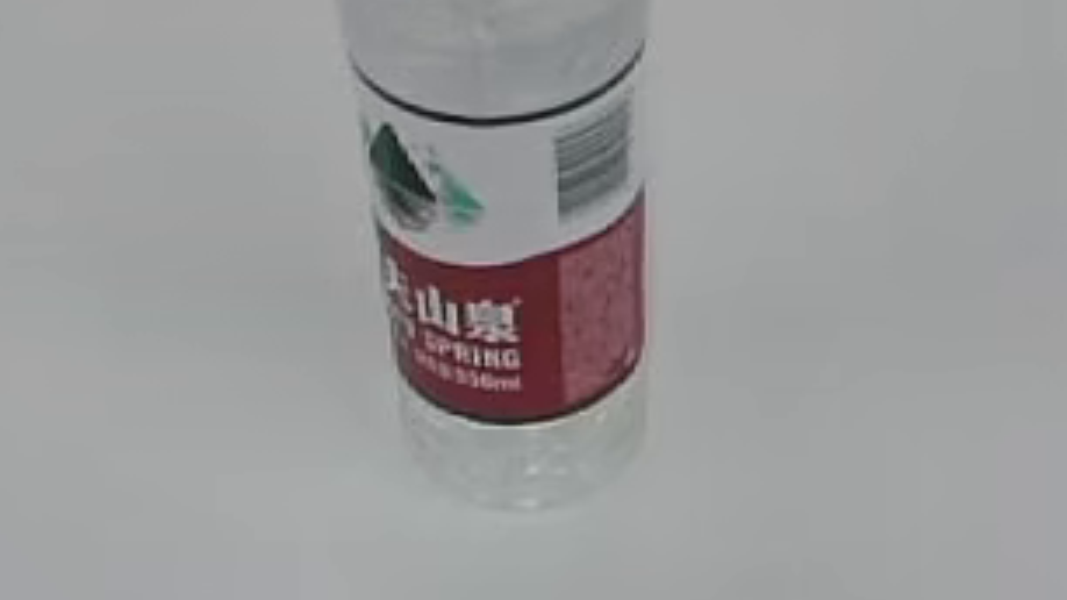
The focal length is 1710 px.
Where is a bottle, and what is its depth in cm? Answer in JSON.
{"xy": [496, 130], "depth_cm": 33.8}
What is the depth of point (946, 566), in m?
0.412
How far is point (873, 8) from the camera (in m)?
0.551
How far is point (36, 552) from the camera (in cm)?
42.1
